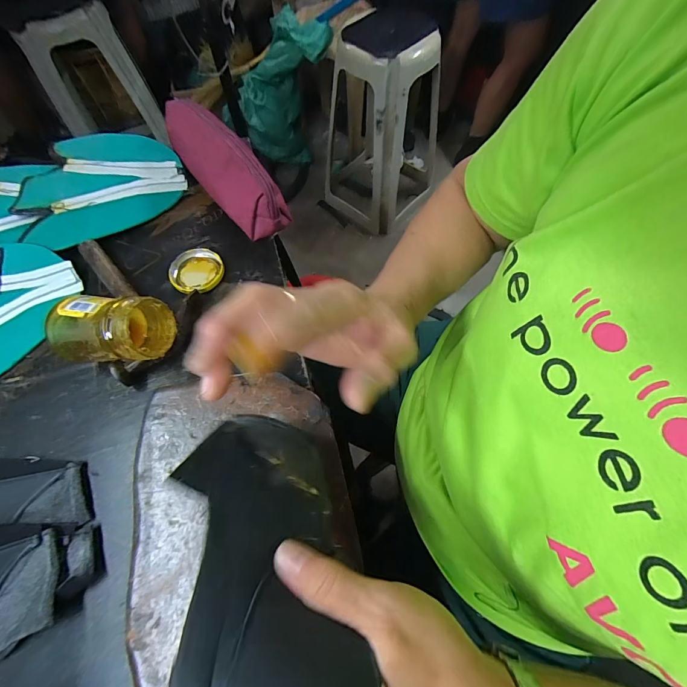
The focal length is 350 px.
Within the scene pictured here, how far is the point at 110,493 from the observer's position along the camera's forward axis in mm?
315

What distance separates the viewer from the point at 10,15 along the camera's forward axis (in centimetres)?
111.3

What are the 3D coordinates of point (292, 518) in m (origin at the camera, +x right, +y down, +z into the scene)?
(-0.031, 0.107, 0.218)

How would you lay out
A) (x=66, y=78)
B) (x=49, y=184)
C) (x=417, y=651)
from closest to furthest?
(x=417, y=651) < (x=49, y=184) < (x=66, y=78)

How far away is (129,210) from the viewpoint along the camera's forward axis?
0.445m

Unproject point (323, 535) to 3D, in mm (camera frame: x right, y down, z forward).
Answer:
(-12, 117, 217)

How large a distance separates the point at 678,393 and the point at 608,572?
96 millimetres

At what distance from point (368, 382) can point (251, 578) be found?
0.381ft

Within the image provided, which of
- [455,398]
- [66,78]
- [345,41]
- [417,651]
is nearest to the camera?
[417,651]

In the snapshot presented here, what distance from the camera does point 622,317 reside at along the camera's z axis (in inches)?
6.62

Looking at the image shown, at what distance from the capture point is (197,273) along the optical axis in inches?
16.21

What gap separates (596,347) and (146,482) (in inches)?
13.30

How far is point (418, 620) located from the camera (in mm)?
169

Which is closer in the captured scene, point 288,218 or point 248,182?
point 248,182

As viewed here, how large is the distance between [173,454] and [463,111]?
5.679 ft

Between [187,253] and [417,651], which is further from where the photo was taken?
[187,253]

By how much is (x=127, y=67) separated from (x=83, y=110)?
25.7 cm

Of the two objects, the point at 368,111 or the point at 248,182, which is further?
the point at 368,111

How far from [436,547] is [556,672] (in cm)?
14.8

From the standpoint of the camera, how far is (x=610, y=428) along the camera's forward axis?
0.182m

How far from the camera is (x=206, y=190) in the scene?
17.94 inches

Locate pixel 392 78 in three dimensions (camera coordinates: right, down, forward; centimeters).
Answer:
(12.9, -69.3, 92.9)

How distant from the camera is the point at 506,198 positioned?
26.9 cm
